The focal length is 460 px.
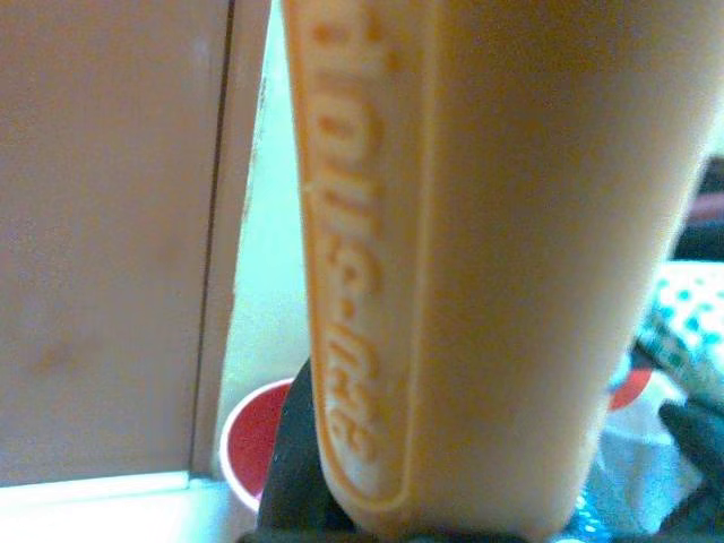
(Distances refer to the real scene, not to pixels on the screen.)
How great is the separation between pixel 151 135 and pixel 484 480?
57.9 centimetres

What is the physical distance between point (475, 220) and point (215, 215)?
595 millimetres

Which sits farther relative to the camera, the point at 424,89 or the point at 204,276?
the point at 204,276

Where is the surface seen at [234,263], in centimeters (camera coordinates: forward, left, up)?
(63.7, 18.2, 1.0)

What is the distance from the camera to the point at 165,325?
0.686 metres

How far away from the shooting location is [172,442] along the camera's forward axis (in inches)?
32.93

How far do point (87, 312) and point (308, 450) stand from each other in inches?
26.93

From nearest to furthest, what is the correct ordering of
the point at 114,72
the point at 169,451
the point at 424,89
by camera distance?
the point at 424,89 < the point at 114,72 < the point at 169,451

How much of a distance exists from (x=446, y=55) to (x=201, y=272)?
652mm

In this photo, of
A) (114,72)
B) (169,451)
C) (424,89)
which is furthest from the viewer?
(169,451)

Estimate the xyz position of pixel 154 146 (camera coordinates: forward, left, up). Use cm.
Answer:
(54.4, 25.2, 14.7)

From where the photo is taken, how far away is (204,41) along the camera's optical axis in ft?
1.641

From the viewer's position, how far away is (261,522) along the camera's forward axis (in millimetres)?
66

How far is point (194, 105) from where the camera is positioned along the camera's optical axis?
1.746 ft

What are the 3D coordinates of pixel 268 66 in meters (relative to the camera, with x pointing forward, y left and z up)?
(0.512, 0.109, 0.228)

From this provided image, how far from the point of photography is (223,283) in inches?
25.62

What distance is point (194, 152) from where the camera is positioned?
21.99 inches

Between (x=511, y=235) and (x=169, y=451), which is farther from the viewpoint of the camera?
(x=169, y=451)

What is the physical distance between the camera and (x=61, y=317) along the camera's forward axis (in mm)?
633

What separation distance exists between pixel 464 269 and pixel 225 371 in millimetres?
773

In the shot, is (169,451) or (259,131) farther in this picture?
(169,451)

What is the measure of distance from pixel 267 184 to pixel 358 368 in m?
0.554

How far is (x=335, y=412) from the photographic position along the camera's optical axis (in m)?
0.066
